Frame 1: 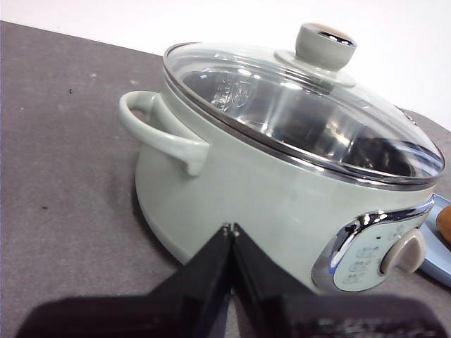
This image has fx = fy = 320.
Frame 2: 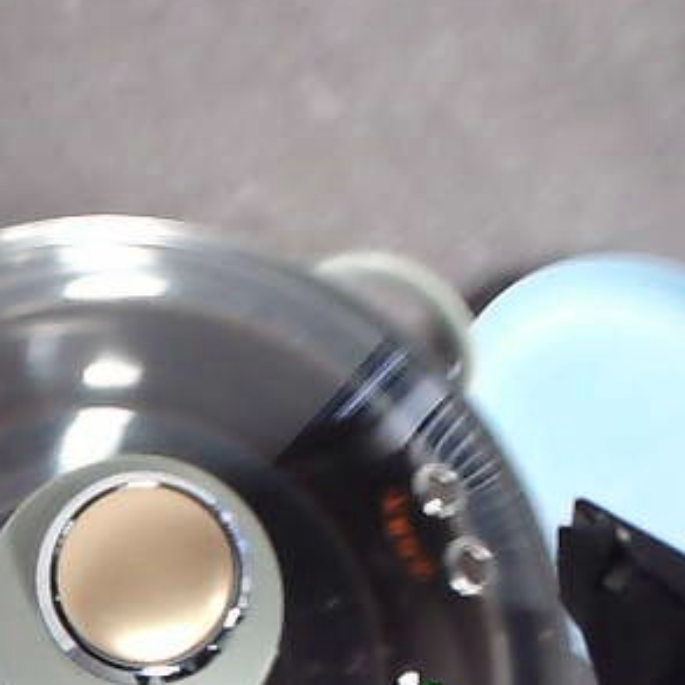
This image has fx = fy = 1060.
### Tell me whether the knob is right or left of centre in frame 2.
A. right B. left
B.

